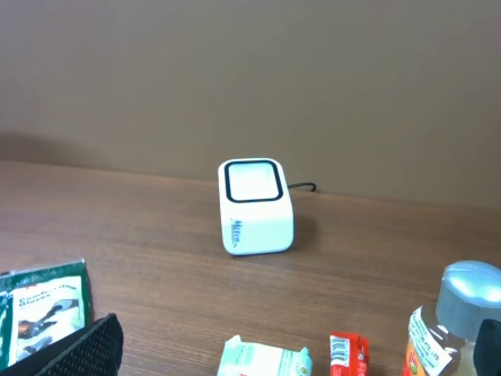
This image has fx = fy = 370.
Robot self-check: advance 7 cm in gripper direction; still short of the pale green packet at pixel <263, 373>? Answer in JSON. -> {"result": true}
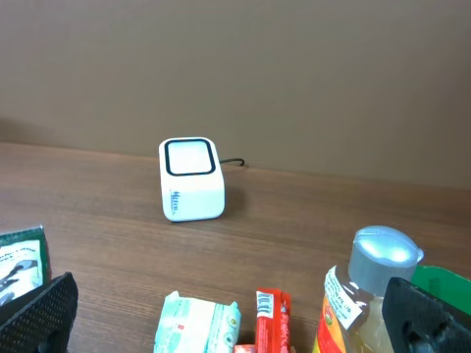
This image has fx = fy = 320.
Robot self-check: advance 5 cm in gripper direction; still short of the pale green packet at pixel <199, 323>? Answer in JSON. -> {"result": true}
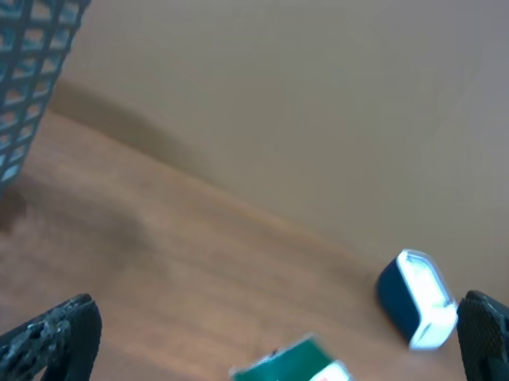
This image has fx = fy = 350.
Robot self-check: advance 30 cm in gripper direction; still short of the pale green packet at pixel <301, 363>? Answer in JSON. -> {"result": false}
